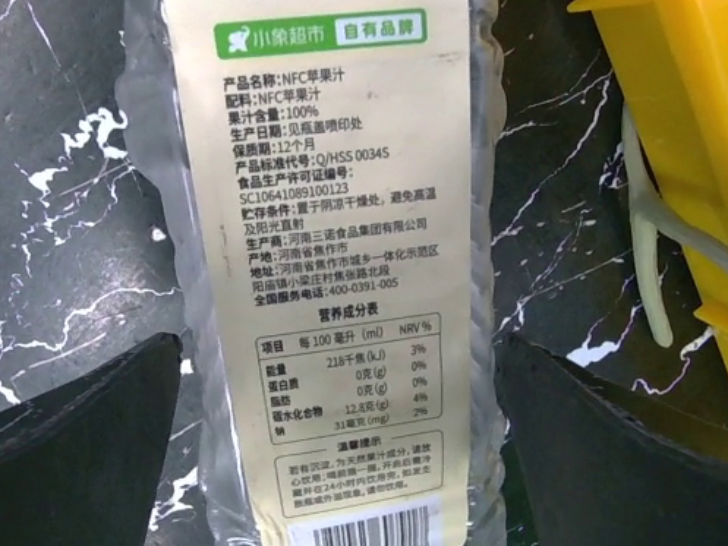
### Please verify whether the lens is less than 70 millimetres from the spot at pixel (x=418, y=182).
No.

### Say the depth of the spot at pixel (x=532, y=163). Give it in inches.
7.8 inches.

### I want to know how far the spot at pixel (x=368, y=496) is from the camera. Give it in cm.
12.9 centimetres.

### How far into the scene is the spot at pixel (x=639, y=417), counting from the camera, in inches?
3.5 inches.

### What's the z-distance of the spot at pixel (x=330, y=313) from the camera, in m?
0.111 metres.

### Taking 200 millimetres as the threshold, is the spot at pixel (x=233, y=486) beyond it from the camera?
No.

